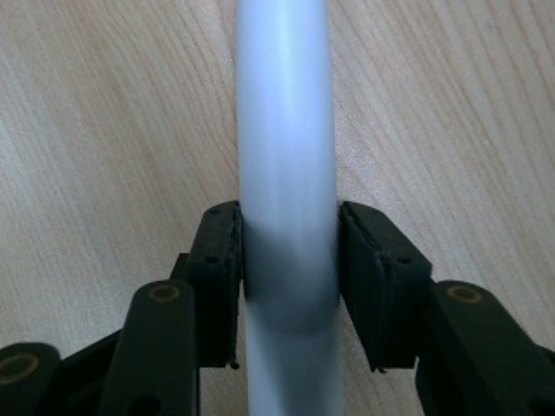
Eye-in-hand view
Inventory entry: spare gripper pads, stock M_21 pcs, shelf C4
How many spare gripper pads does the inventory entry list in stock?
The entry lists M_21 pcs of spare gripper pads in stock.

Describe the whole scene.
A smooth, whitish, rod-like object runs up the middle of the view, with a black gripper jaw on each side of it. Behind it is a light brown surface with a wood-grain pattern.

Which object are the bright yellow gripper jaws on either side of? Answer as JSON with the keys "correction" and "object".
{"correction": "The gripper jaws are black, not bright yellow.", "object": "a smooth, pale rod-like object"}

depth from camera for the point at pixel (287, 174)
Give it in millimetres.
The point at pixel (287, 174) is at a depth of 81 millimeters.

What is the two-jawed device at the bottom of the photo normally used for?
Grasping and holding objects

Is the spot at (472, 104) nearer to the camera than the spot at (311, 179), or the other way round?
Between the spot at (311, 179) and the spot at (472, 104), the lens is nearest to the spot at (311, 179).

